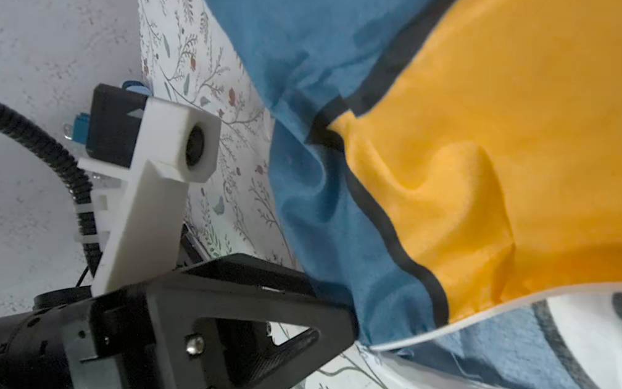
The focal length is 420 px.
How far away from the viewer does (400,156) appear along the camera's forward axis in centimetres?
12.6

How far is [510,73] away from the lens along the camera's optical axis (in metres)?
0.089

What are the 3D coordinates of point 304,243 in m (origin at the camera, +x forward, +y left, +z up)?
(0.167, 0.002, -0.019)

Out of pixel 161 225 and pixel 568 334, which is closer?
pixel 568 334

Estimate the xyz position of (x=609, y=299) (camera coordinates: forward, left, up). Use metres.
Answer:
(0.104, -0.085, -0.027)

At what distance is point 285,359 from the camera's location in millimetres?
158

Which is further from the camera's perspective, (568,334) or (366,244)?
(366,244)

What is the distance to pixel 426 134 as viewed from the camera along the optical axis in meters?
0.115

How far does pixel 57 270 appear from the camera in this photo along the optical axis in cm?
61.5

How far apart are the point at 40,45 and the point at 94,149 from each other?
406mm

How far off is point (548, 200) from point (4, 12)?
0.553 metres

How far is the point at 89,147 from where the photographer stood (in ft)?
0.590

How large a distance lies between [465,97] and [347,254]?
3.08 inches

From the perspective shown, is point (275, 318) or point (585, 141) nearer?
point (585, 141)

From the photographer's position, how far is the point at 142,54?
0.541 meters

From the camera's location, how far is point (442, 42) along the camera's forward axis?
94mm

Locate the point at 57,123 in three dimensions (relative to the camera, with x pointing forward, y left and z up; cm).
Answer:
(54.7, 29.1, 7.3)

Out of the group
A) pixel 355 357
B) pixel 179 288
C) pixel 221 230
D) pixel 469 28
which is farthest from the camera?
pixel 221 230

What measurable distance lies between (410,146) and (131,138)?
114mm

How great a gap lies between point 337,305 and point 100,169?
0.342 ft

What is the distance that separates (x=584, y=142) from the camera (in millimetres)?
89

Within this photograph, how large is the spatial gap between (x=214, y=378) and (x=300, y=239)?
0.058 meters

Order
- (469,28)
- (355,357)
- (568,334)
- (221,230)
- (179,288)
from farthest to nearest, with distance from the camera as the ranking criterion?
(221,230) → (355,357) → (179,288) → (568,334) → (469,28)
